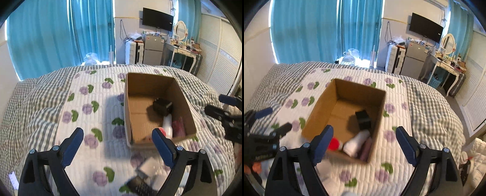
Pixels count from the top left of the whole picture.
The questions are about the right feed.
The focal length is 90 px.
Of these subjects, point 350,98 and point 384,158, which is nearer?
point 384,158

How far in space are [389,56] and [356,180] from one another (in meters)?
1.819

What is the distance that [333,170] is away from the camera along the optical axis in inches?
9.03

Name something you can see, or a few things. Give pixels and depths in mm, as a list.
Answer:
- flowery bed (395, 173): 228 mm
- black charger (363, 119): 277 mm

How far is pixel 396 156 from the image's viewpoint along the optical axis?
0.265m

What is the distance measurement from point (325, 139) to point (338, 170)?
8.48 inches

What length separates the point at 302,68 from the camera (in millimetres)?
480

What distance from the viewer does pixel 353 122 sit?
321 millimetres

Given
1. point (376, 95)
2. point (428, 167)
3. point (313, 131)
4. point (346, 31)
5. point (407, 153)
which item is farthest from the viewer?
point (346, 31)

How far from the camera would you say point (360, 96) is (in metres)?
0.339

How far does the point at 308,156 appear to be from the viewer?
61 mm

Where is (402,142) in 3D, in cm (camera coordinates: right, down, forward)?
(4.2, 3.9, 9.3)

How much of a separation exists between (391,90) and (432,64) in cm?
207.0

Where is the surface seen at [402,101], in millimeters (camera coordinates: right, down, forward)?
(171, -24, 399)

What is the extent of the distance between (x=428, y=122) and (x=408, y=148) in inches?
12.83

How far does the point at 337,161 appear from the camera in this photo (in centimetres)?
24.9

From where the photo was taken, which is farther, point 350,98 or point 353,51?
point 353,51

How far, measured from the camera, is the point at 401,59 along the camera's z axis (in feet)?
5.001
